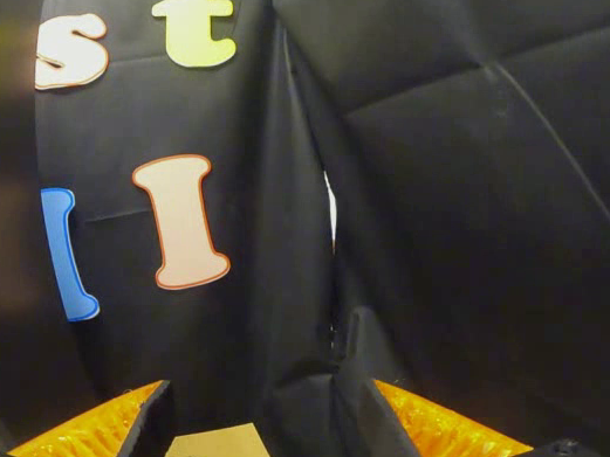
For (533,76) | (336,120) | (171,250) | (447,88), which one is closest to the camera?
(533,76)

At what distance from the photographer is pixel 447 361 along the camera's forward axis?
19.99 inches

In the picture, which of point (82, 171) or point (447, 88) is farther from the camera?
point (82, 171)

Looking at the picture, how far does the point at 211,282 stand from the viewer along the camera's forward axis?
809 mm

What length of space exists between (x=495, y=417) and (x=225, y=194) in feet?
2.340

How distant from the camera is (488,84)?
1.008 ft

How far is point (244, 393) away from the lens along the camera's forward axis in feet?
2.833

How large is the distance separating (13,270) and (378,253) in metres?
0.556

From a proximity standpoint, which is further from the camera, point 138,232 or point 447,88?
point 138,232

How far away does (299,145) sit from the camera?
0.830 meters

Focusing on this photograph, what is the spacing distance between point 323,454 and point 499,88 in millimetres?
1006

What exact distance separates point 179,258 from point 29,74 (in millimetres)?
520

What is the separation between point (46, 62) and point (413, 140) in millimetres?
772

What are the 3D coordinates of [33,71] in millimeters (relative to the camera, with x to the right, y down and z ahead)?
(-420, -286, 427)

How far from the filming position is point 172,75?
749mm

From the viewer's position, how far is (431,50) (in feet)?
1.193

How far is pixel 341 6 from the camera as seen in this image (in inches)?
20.38

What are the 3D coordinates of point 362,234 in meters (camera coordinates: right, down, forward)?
(0.107, 0.012, 0.691)

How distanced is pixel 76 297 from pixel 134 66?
589mm

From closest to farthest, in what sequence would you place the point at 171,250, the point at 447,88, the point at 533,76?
the point at 533,76 → the point at 447,88 → the point at 171,250

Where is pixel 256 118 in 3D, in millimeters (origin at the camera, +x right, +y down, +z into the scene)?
(-109, -295, 844)

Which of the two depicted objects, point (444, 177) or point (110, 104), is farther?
point (110, 104)

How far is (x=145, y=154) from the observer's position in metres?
0.733
